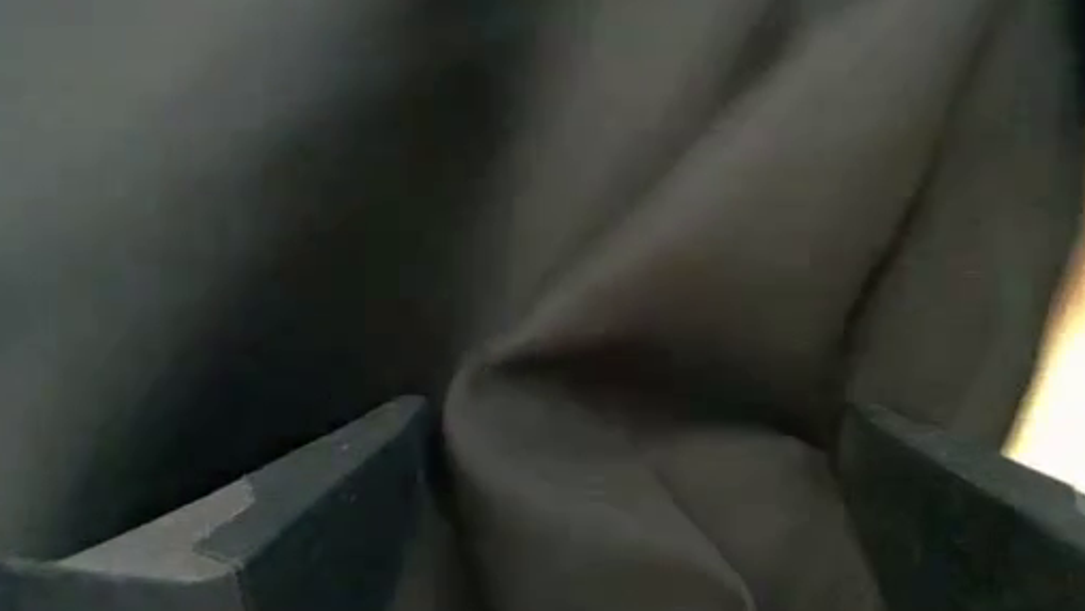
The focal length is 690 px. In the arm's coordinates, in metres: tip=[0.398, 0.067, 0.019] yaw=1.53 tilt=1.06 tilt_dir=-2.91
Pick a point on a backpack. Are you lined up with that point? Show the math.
Backpack: at (592, 244)
Where the gripper would land if it went straight down: (649, 444)
Error right in the picture ≈ 0.000 m
Error up in the picture ≈ 0.026 m
Picture right, in the arm's axes = (cos(yaw), sin(yaw)) = (cos(1.53), sin(1.53)) = (0.041, 0.999)
Picture up, in the arm's axes = (-sin(yaw), cos(yaw)) = (-0.999, 0.041)
Move = error right * picture right + error up * picture up = 0.000 * (0.041, 0.999) + 0.026 * (-0.999, 0.041) = (-0.026, 0.001) m
Goal = tip + move = (0.398, 0.067) + (-0.026, 0.001) = (0.372, 0.068) m
Distance to move = sqrt((-0.026)^2 + 0.001^2) = 0.026 m
Lined up (within 0.02 m)? 0.026 >= 0.02, so no
